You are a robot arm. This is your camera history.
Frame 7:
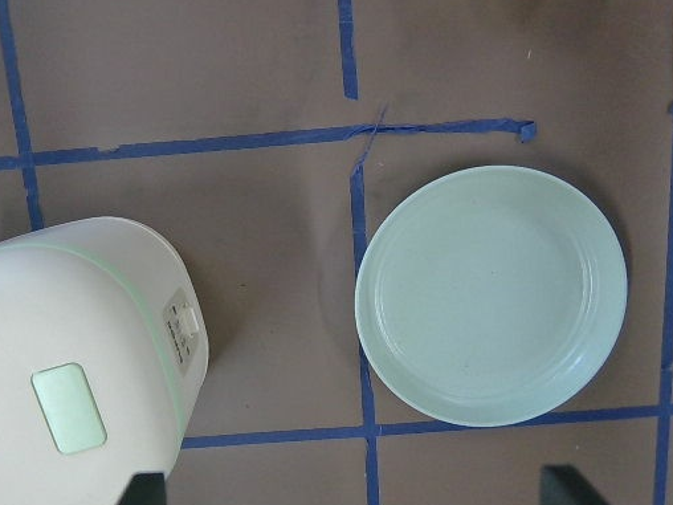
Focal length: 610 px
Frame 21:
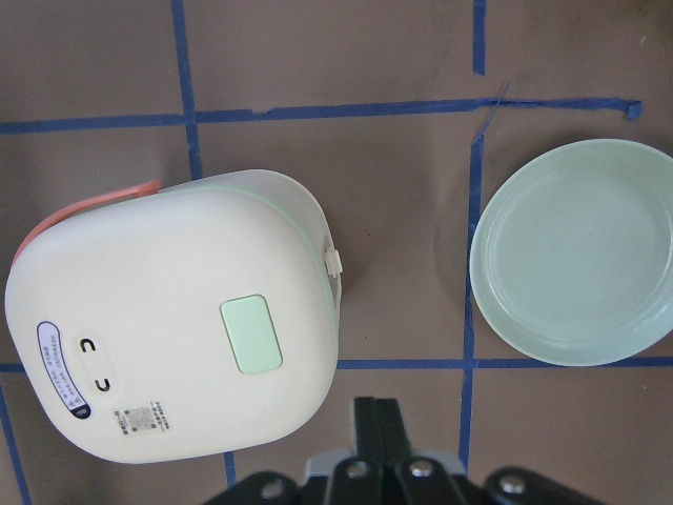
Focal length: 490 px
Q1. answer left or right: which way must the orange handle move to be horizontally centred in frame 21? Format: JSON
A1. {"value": "right"}

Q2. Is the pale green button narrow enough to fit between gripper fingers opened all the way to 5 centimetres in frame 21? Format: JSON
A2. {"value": true}

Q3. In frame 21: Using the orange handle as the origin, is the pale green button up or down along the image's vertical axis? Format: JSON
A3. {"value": "down"}

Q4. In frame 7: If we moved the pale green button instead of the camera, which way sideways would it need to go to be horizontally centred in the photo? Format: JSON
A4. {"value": "right"}

